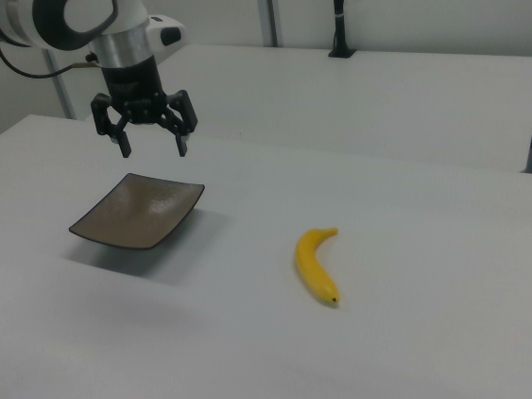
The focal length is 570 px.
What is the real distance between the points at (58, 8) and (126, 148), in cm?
29.9
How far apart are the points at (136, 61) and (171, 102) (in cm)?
8.0
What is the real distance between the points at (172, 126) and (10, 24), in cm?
26.3
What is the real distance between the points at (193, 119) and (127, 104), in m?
0.098
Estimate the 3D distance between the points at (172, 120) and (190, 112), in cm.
3.3
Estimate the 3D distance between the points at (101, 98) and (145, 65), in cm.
10.8
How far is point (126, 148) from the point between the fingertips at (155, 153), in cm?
4.6
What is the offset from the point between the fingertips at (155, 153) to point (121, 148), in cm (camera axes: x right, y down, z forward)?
-5.1, -0.7, -1.0
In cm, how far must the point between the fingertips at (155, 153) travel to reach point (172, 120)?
6.7
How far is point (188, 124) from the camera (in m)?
0.839
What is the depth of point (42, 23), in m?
0.635
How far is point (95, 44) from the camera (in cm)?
74.8
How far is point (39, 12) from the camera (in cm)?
63.0
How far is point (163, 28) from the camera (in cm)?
77.9
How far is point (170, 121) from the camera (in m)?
0.846
